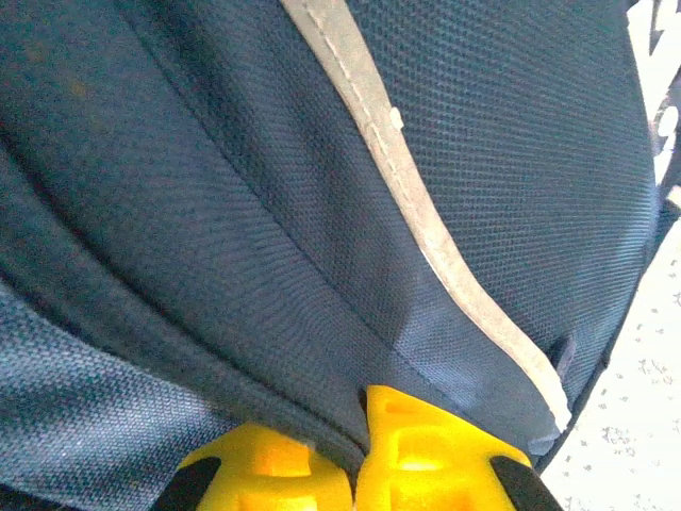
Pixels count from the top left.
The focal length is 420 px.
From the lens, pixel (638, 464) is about 0.56 meters away.
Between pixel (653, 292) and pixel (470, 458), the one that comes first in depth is pixel (470, 458).
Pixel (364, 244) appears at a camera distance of 0.09 meters.
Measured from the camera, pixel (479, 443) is 0.07 meters away.
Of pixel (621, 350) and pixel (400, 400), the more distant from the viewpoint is pixel (621, 350).
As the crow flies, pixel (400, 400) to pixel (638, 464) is 0.67 meters.
